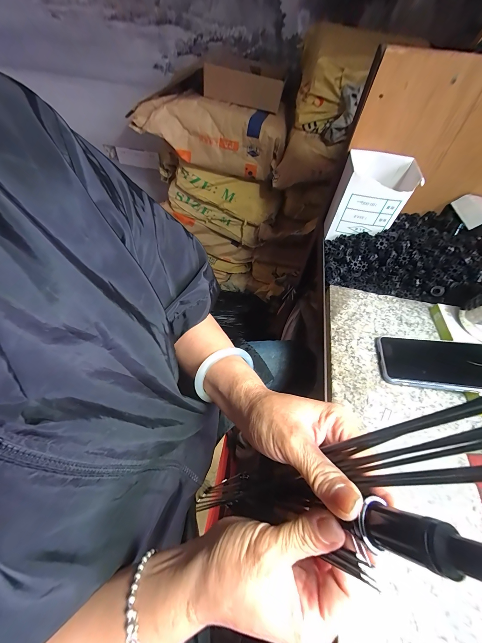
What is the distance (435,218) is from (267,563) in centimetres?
64.2

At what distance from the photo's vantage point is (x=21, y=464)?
14.5 centimetres

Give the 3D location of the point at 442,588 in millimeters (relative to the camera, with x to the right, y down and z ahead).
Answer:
(179, 237, 216)

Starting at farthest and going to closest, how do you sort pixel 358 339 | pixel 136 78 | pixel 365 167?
pixel 136 78 → pixel 365 167 → pixel 358 339

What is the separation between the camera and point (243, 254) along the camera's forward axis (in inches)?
50.89

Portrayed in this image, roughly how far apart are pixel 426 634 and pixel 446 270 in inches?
18.21

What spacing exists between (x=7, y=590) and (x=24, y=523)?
3.6 centimetres

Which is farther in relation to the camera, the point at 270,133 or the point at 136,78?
the point at 136,78

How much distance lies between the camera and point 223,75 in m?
0.800

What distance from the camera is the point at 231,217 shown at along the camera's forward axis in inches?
43.03

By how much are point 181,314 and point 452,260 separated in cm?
47.0

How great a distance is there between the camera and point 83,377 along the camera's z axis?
0.590 feet

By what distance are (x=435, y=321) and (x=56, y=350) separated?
1.657 feet

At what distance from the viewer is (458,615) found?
0.680 feet

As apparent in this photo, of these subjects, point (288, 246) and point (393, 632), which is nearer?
point (393, 632)

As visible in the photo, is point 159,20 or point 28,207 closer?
point 28,207

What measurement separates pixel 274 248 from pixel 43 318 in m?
1.124

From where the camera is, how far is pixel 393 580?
0.218 metres

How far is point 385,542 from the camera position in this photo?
117 mm

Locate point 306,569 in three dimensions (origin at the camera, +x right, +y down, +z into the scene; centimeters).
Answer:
(4.5, 17.0, 16.7)

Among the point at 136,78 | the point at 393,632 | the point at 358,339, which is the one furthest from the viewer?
the point at 136,78

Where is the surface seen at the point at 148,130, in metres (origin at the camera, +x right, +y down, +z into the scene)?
(-0.319, -0.659, 0.835)

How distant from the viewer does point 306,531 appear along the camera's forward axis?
0.146 m
